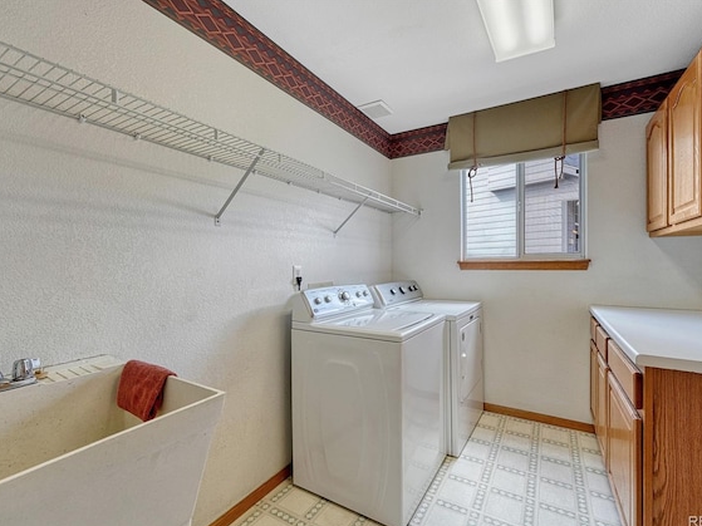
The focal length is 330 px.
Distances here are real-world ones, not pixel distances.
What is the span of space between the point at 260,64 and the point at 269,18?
213mm

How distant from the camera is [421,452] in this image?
1.66 metres

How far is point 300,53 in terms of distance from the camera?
6.21 ft

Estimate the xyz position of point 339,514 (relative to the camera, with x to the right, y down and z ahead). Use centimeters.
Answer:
(-5, 126, 163)

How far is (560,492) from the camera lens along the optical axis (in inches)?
66.4

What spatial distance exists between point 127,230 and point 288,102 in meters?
1.16

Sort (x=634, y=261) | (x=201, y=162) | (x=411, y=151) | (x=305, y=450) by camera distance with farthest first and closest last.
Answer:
1. (x=411, y=151)
2. (x=634, y=261)
3. (x=305, y=450)
4. (x=201, y=162)

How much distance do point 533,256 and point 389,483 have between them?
6.31ft

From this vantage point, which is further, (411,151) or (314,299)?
(411,151)

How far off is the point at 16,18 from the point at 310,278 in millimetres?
1523

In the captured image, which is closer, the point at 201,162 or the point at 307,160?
the point at 201,162

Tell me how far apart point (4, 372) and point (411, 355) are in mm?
1405

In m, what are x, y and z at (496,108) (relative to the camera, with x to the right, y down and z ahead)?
(1.14, -1.20, 2.48)

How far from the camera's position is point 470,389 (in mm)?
2243

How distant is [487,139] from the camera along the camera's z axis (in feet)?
8.28

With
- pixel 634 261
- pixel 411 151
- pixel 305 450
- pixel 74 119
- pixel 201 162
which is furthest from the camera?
pixel 411 151

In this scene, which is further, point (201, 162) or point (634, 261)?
point (634, 261)

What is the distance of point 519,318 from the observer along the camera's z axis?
98.1 inches

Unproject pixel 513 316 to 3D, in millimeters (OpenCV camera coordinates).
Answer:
(1292, 429, 2514)

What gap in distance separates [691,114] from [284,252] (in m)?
2.11

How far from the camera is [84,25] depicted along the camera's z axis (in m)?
1.15

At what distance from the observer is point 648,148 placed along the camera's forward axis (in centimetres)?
203

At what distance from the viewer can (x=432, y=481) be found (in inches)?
71.6
